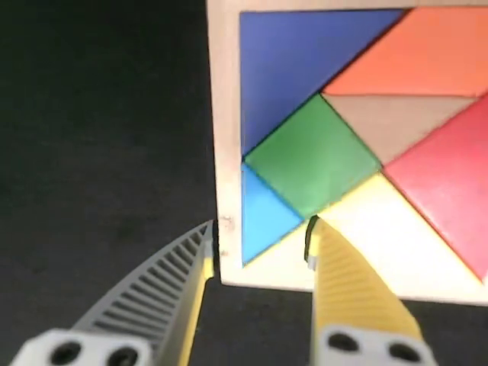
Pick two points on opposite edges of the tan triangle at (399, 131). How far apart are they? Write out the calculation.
Real size ≈ 2.2 cm
Edges: (399, 155), (400, 95)
Size in the image = √((400 − 399)² + (155 − 95)²) = 60 px
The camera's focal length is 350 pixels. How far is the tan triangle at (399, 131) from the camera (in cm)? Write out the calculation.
Distance from the camera = focal length × real size ÷ size in the image = 350 × 2.2 ÷ 60 = 12.8 cm
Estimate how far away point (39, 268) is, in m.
0.185
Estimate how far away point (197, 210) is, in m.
0.154
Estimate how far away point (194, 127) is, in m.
0.135
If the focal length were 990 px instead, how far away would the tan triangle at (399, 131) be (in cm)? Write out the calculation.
Distance from the camera = focal length × real size ÷ size in the image = 990 × 2.2 ÷ 60 = 36.3 cm
